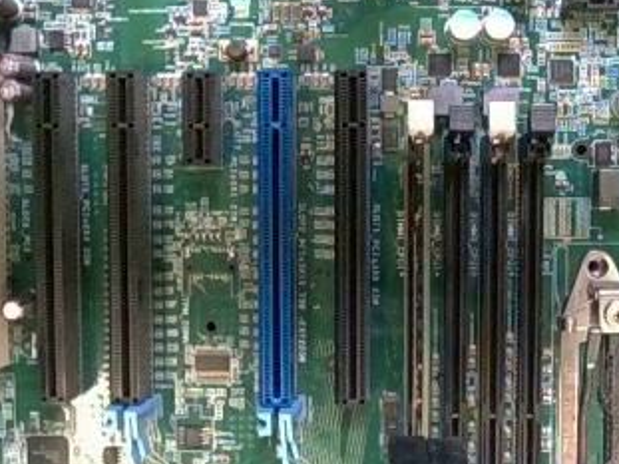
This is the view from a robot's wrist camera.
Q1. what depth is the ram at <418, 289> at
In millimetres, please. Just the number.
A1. 213

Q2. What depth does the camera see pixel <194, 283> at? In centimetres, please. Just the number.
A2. 22.0

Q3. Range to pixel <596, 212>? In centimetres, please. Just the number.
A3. 21.0

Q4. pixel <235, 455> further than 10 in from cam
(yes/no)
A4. No

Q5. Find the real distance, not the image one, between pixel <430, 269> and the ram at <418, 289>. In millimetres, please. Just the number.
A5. 6

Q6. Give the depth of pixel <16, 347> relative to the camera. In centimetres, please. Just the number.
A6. 22.3

